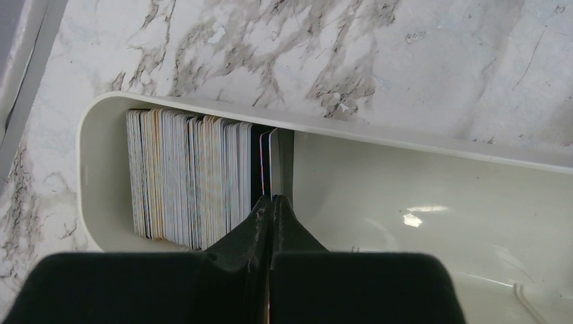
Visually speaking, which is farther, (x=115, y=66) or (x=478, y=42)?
(x=115, y=66)

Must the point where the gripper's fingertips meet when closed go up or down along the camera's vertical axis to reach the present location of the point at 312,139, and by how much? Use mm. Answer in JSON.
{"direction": "up", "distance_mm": 38}

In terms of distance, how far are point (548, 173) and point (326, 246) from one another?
15.1 cm

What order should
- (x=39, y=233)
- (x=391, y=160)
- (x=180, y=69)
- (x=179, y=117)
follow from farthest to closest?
(x=39, y=233) → (x=180, y=69) → (x=391, y=160) → (x=179, y=117)

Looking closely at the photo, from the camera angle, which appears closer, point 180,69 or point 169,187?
point 169,187

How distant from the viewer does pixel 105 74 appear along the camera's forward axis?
0.800ft

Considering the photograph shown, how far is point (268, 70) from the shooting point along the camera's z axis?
0.211 meters

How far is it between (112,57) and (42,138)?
114 mm

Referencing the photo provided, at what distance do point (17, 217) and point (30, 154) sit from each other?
74 millimetres

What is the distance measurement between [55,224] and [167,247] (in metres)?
0.180

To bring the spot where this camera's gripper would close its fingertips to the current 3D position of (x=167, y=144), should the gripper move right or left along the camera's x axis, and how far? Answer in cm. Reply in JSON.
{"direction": "left", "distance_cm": 6.7}

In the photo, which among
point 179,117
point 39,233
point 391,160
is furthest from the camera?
point 39,233

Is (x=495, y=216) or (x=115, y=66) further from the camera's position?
(x=115, y=66)

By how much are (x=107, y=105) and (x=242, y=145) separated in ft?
0.267

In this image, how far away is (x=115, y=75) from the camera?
0.242 m

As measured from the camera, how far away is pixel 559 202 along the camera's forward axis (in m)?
0.182

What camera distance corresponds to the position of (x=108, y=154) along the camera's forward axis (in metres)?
0.181

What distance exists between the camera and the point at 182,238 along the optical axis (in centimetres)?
18.9

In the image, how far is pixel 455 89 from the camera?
0.186 meters

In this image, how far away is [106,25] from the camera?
9.24 inches

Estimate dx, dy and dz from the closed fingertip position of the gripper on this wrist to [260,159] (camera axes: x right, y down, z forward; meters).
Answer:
(-0.010, -0.022, 0.023)

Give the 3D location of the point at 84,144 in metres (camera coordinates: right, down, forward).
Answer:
(-0.118, -0.012, 0.167)

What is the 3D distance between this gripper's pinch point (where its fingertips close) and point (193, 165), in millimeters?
60

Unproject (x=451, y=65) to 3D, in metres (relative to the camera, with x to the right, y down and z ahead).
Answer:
(0.102, -0.064, 0.184)

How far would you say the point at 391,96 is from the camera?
195mm

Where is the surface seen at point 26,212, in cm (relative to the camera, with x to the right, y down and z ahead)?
(-27.0, 4.9, 29.7)

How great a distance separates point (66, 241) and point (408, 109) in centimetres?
33.9
